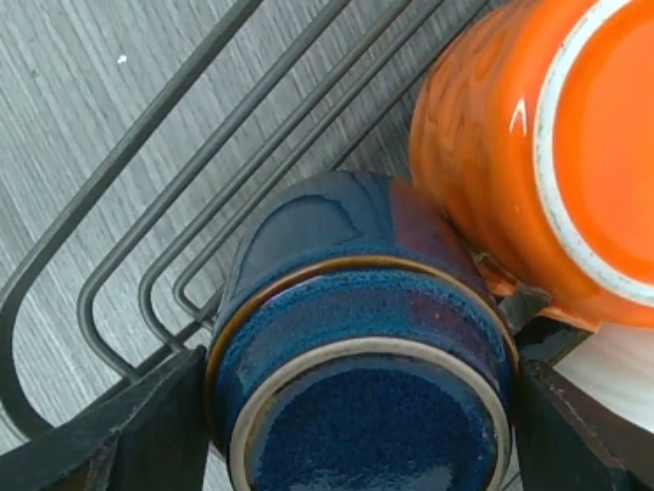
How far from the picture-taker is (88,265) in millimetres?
245

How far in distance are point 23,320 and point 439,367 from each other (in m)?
0.182

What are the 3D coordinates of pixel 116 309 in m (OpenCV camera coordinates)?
(-0.074, 0.023, 0.247)

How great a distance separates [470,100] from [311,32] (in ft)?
0.311

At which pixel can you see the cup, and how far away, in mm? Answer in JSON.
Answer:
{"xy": [362, 453], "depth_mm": 119}

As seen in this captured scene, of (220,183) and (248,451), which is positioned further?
(220,183)

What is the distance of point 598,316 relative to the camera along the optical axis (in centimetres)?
14.5

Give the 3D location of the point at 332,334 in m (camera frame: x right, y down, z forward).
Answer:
(0.001, 0.015, 0.114)

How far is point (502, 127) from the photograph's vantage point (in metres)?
0.139

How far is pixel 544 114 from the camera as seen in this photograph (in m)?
0.132

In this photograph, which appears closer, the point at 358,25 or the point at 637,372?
the point at 637,372

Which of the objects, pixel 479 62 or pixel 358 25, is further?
pixel 358 25

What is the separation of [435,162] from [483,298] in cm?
6.4

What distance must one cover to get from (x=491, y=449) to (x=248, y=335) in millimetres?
48

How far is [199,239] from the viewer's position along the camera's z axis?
0.804ft

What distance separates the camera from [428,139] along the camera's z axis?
0.624 ft

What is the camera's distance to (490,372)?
117mm

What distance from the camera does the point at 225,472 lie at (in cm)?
25.4
